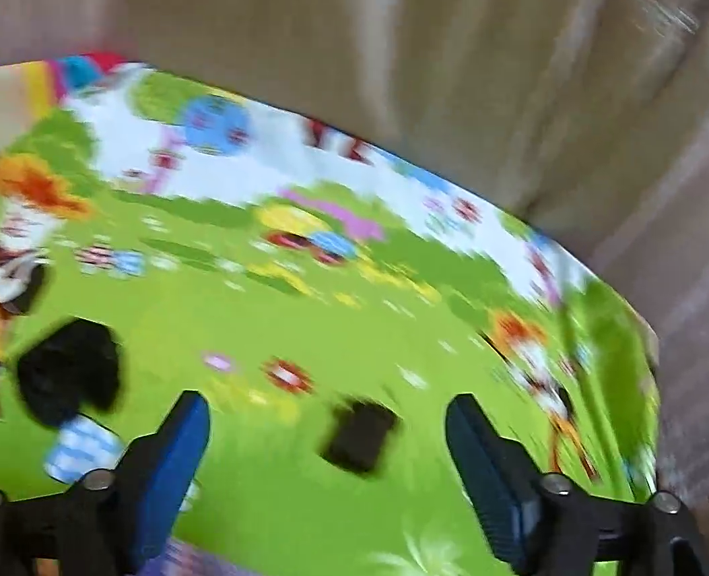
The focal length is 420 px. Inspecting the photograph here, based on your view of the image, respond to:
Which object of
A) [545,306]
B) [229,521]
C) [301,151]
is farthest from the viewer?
[545,306]

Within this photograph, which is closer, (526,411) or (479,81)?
(526,411)

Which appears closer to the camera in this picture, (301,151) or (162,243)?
(162,243)

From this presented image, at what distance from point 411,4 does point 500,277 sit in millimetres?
407

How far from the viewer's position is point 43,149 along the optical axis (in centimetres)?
32.8

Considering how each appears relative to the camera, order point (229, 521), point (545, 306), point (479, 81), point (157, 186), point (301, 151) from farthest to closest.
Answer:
point (545, 306), point (301, 151), point (479, 81), point (157, 186), point (229, 521)

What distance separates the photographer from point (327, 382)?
34.2 centimetres

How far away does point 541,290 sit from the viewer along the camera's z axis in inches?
24.56

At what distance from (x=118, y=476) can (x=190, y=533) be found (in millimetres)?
183

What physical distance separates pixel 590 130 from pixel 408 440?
502mm

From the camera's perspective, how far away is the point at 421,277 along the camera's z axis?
0.519 m

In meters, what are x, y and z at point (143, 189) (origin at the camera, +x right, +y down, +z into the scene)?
(-0.230, -0.108, 0.405)

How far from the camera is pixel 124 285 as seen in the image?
311 mm

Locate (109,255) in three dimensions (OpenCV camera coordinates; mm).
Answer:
(-217, -29, 324)

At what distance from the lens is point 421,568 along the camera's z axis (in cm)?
25.5

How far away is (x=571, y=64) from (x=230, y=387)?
55.2cm

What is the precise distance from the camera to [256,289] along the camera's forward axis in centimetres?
37.9

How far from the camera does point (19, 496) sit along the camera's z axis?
0.541ft

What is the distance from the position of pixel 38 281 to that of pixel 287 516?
0.268m

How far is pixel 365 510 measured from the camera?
0.274 meters

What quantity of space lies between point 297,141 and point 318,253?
0.182m

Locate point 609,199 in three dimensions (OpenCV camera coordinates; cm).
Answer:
(42.4, -14.5, 58.3)

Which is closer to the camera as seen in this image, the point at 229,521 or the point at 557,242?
the point at 229,521
